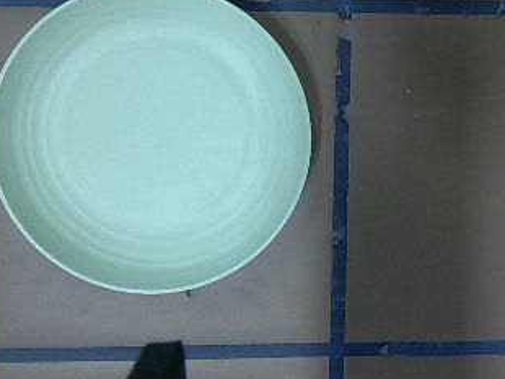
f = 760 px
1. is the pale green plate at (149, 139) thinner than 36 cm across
yes
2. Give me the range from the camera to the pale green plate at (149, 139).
about 0.501 m
